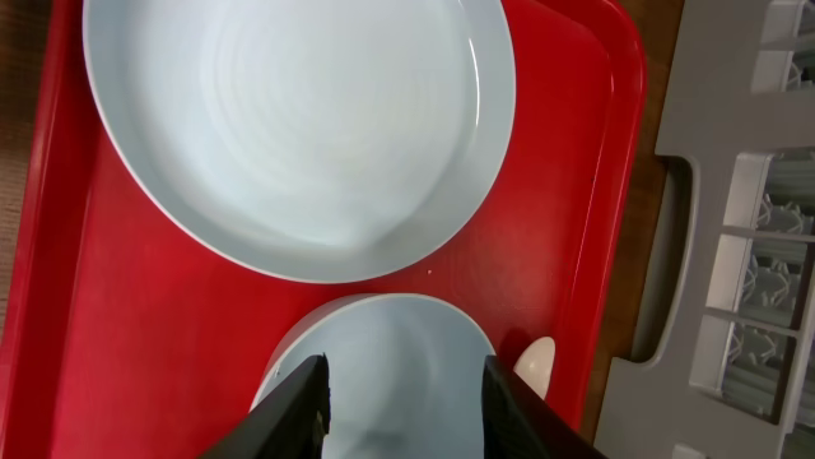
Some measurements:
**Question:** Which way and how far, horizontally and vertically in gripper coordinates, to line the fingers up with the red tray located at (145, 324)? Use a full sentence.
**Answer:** It's 11.2 cm to the left and 4.1 cm down in the gripper's frame.

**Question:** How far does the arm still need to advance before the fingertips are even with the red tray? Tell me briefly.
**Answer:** 6.9 cm along the approach axis.

